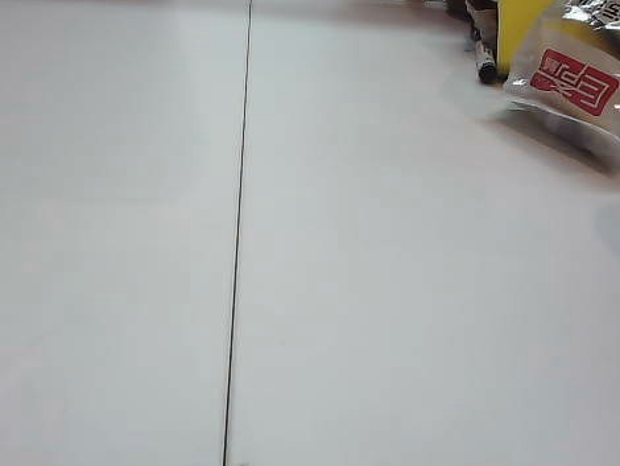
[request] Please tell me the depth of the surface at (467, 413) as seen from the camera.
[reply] Roughly 25.3 centimetres from the viewpoint.
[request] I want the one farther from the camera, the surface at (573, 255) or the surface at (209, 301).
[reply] The surface at (573, 255) lies farther out.
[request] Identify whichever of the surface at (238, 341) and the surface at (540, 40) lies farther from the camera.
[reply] Looks like the surface at (540, 40).
